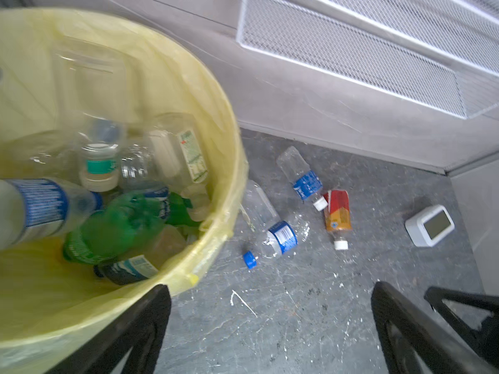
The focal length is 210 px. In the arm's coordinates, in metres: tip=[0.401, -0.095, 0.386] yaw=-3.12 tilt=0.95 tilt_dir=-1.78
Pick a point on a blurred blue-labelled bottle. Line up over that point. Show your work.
Blurred blue-labelled bottle: at (28, 210)
Going straight down, the gripper lands at: (215, 288)
Offset right in the picture ≈ -0.180 m
Offset up in the picture ≈ 0.062 m
Picture right, in the arm's axes = (cos(yaw), sin(yaw)) = (cos(-3.12), sin(-3.12)) = (-1.000, -0.022)
Picture up, in the arm's axes = (-sin(yaw), cos(yaw)) = (0.022, -1.000)
Move = offset right × picture right + offset up × picture up = -0.180 × (-1.000, -0.022) + 0.062 × (0.022, -1.000) = (0.181, -0.058) m
Goal = tip + move = (0.401, -0.095) + (0.181, -0.058) = (0.582, -0.153) m
Length of the move = √(0.181² + (-0.058)²) = 0.190 m
Lined up already (within 0.02 m)? 0.190 ≥ 0.02, so no
